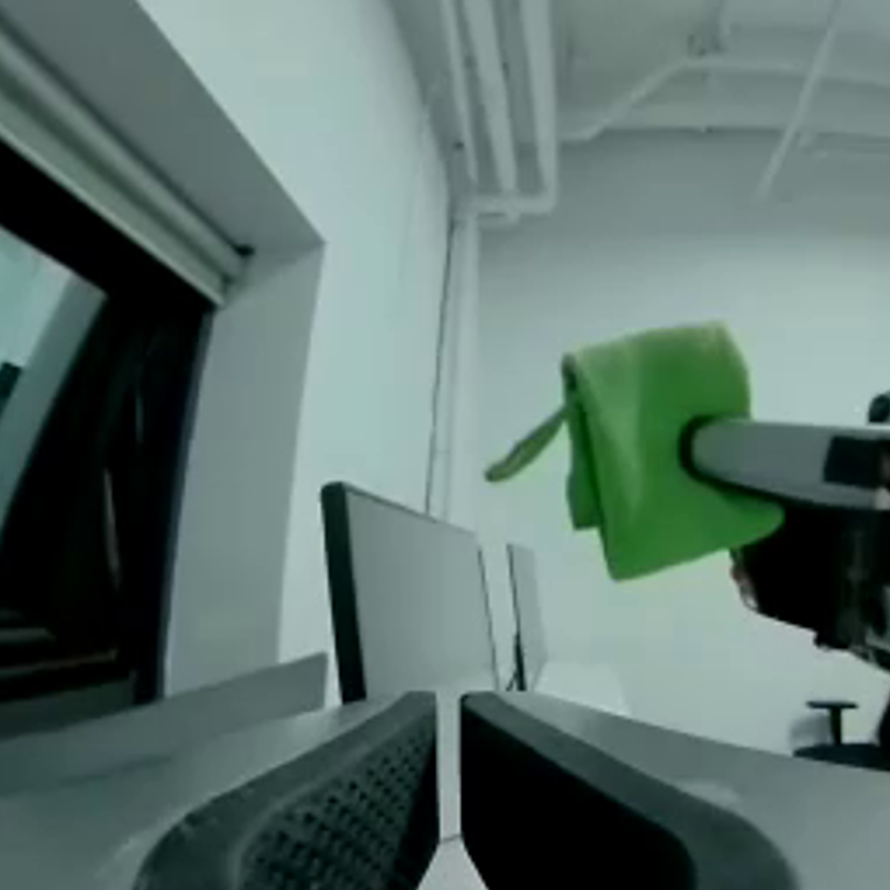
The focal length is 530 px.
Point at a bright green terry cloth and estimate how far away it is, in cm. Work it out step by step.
Position in the image: (636, 392)
Edge pixels: (595, 346), (657, 571)
Apparent span = √((657 − 595)² + (571 − 346)²) = 233 px
Real span ≈ 9.7 cm
Distance = focal length × real span / apparent span = 530 × 9.7 / 233 = 22.1 cm
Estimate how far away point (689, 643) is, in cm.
200.3
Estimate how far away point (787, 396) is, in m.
2.123
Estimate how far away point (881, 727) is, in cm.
169.1
